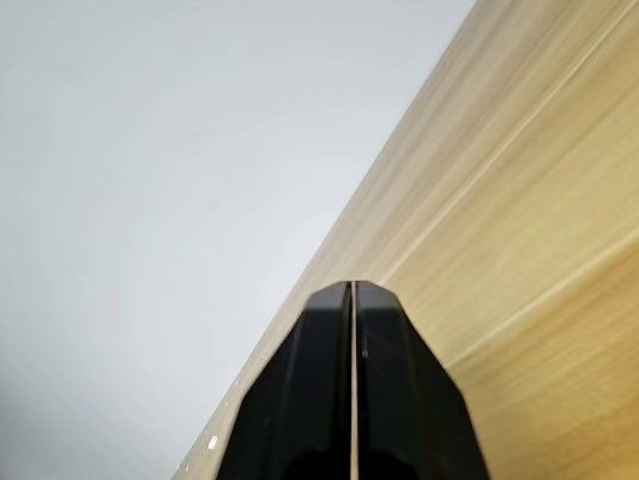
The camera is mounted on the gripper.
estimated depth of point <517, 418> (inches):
4
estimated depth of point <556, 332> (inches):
4
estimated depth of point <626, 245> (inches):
4
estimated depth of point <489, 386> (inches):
5
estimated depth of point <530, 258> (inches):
5
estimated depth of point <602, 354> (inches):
4
